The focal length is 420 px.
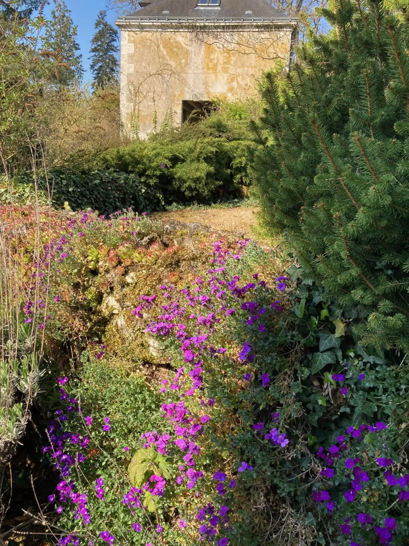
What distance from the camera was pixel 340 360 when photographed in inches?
88.3

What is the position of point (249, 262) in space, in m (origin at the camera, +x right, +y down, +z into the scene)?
(0.32, -0.07, 3.06)

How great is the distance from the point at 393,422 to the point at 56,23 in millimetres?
7123

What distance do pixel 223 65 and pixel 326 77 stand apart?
39.1 feet

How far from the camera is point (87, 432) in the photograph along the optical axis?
2.60m

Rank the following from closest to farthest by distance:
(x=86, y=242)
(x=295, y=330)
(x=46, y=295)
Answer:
(x=295, y=330) < (x=46, y=295) < (x=86, y=242)

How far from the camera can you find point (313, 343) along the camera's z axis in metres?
2.37

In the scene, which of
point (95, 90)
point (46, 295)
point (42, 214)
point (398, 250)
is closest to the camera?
point (398, 250)

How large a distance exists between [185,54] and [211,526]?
14.0 meters

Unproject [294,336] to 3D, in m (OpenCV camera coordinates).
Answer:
(0.51, 0.36, 2.39)

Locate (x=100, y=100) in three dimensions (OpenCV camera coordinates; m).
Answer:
(-3.68, -6.09, 14.91)

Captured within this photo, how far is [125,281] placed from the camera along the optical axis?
348 centimetres

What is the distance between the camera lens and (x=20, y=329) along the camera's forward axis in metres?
2.57

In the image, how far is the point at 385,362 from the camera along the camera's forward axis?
7.10 feet

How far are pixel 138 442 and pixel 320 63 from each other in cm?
271

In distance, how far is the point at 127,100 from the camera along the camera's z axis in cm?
1367

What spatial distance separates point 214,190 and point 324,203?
8273mm

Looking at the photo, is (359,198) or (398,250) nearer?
(359,198)

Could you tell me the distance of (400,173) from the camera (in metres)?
1.73

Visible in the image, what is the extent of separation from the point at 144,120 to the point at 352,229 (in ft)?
43.4

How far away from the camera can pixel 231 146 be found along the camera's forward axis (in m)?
10.1

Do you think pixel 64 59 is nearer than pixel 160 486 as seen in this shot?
No
